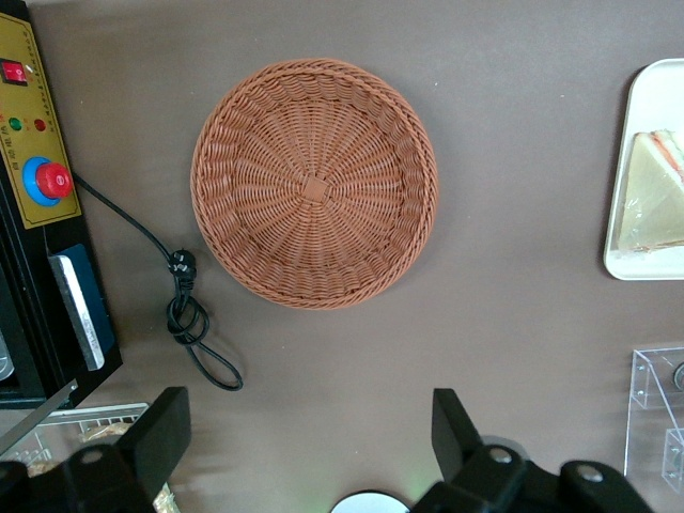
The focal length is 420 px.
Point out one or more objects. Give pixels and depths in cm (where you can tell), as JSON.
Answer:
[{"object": "pale wedge", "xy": [649, 198], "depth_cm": 48.6}, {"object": "black cable", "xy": [190, 322]}]

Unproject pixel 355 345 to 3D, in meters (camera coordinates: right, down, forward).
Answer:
(0.015, 0.122, 0.605)

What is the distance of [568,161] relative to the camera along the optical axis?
1.688ft

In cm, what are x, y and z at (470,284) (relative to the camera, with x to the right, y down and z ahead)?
(17.2, 3.1, 56.8)

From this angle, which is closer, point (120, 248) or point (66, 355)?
point (66, 355)

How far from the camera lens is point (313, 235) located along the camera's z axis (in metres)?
0.546

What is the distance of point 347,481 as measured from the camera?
26.69 inches

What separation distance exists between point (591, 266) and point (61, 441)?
2.791ft

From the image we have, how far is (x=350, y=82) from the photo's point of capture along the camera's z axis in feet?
1.483

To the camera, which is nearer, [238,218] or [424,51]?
[424,51]

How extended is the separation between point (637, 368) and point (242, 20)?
2.302 ft

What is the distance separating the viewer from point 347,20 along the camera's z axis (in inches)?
19.00

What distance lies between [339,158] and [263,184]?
0.338ft

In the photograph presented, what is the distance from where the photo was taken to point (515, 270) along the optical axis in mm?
559

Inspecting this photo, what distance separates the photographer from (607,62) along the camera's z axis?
0.480 m

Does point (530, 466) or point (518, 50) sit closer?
point (530, 466)

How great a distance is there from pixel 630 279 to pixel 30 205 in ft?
2.429

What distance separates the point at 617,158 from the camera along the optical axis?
0.510 metres
